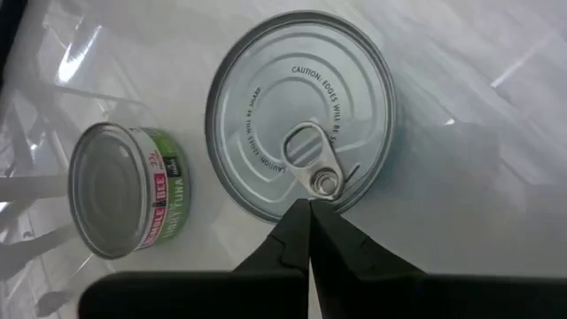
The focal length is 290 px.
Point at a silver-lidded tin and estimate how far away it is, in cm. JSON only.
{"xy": [304, 72], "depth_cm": 11.0}
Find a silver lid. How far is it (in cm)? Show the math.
Pixel: (107, 168)
Endpoints: (108, 124), (108, 258)
Size in pixels = 258 - 124 = 134 px
Real size ≈ 8.1 cm
Depth = focal length × real size / size in pixels = 290 × 8.1 / 134 = 17.5 cm
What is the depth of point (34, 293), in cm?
28.9
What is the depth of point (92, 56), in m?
0.23
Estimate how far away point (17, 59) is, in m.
0.30
